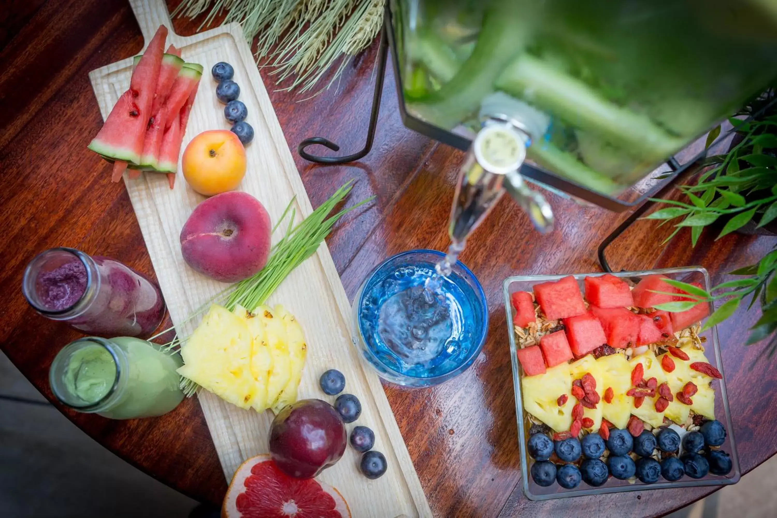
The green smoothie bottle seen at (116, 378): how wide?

Somewhere near 5.4 cm.

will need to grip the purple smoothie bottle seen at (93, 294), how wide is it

Somewhere near 5.1 cm.

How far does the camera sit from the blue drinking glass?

I'd say 49.2 cm.

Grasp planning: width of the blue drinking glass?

The blue drinking glass: about 9.8 cm.

